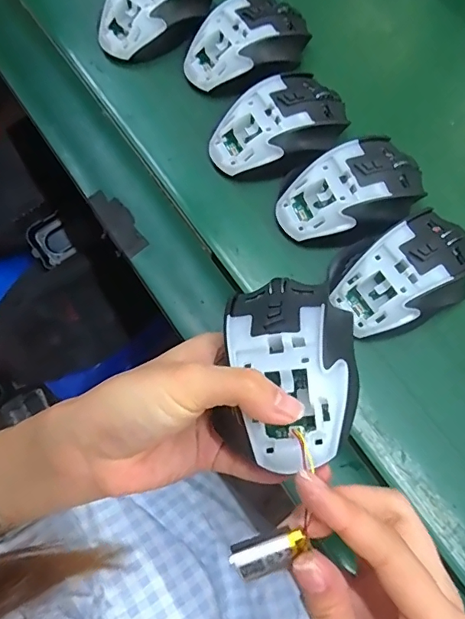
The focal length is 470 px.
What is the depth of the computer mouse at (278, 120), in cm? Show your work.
Opposite edges: (212, 163), (337, 93)
Physical span ≈ 11.3 cm
Span in the image = sqrt((337 - 212)^2 + (163 - 93)^2) = 143 px
Depth = focal length * physical span / span in the image = 470 * 11.3 / 143 = 37.1 cm
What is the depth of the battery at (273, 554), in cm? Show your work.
Opposite edges: (230, 564), (307, 537)
Physical span ≈ 3.3 cm
Span in the image = sqrt((307 - 230)^2 + (564 - 537)^2) = 82 px
Depth = focal length * physical span / span in the image = 470 * 3.3 / 82 = 18.9 cm
